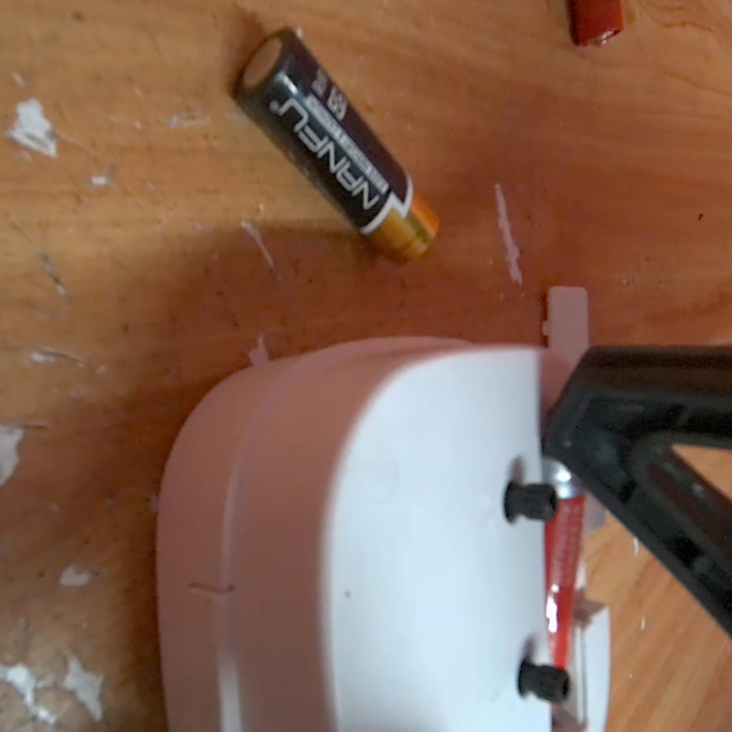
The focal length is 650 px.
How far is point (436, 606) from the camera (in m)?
0.093
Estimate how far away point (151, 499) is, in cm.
10.7
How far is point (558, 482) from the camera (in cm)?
11.8
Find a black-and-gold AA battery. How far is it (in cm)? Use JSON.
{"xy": [289, 95], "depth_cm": 11.1}
